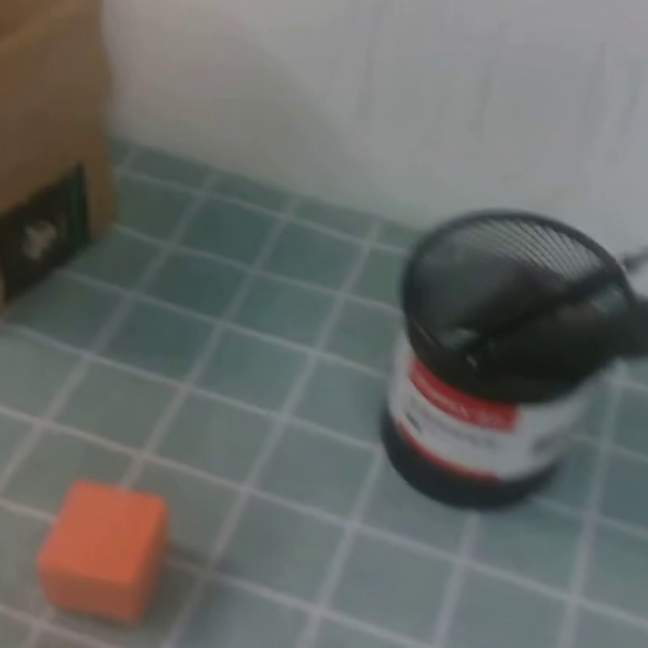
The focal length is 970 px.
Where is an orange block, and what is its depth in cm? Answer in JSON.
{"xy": [106, 548], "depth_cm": 36.4}
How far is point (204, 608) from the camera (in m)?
0.38
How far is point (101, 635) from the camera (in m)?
0.36
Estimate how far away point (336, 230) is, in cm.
54.8
